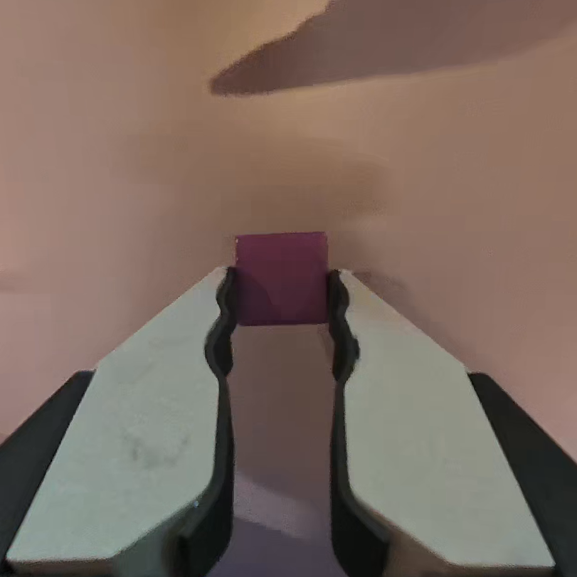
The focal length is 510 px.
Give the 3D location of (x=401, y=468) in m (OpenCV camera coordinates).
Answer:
(0.017, 0.027, 0.074)

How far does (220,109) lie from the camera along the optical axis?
203 millimetres

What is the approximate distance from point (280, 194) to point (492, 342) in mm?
96

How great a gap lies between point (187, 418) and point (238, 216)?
13.3cm

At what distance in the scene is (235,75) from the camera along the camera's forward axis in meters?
0.200

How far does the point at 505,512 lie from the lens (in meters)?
0.068

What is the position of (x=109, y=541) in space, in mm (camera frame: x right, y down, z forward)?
(-23, 33, 63)

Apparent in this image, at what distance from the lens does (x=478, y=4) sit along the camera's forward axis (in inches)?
6.71

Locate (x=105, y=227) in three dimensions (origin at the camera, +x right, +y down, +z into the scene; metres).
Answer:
(-0.082, -0.027, 0.227)

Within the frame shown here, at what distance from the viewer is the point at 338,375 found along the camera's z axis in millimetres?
109

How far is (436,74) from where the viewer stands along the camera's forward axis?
0.177 metres

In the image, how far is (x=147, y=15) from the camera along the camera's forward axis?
0.209 meters

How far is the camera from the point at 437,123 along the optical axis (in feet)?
0.585

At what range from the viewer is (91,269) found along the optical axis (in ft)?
0.763
